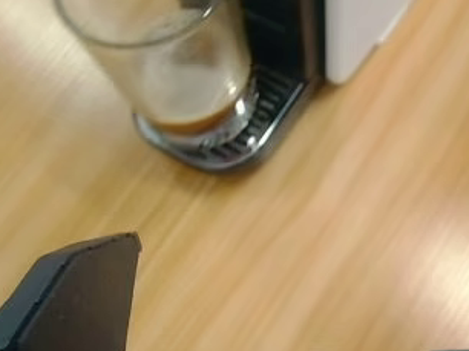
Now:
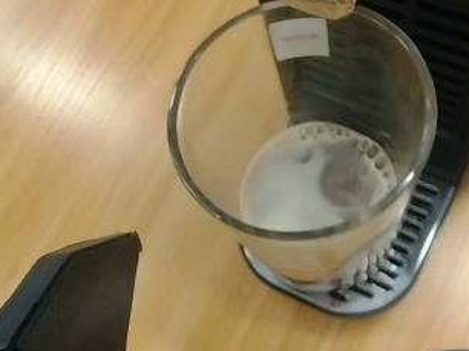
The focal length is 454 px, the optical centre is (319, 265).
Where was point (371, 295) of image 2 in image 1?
[225, 156]
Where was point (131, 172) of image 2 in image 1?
[60, 58]
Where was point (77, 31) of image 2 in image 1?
out of view
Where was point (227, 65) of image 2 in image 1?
out of view
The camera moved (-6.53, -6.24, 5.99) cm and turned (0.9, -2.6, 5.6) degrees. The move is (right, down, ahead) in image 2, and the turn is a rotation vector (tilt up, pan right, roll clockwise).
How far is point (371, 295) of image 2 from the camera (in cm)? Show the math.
In image 1: (225, 156)
Lens distortion: small
Without the rotation = (225, 156) rotated by (-0.9, 2.6, -5.6) degrees = (237, 173)
Disparity in x = 237 − 371 = -134 px
Pixels from centre = 237 − 319 = -82 px
Depth = (focal length × move right − pixels from centre × move ahead) / disparity = (454 × (-6.53) − (-82) × 5.99) / (-134) = (-2964.62 − (-491.18)) / (-134) = -2473.44 / (-134) = 18.5 cm
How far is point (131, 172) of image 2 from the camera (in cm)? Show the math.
In image 1: (60, 58)
Lens distortion: small
Without the rotation = (60, 58) rotated by (-0.9, 2.6, -5.6) degrees = (70, 96)
Disparity in y = 96 − 172 = -76 px
Pixels from centre = 96 − 265 = -169 px
Depth = (focal length × move down − pixels from centre × move ahead) / disparity = (454 × (-6.24) − (-169) × 5.99) / (-76) = (-2832.96 − (-1012.31)) / (-76) = -1820.65 / (-76) = 24.0 cm
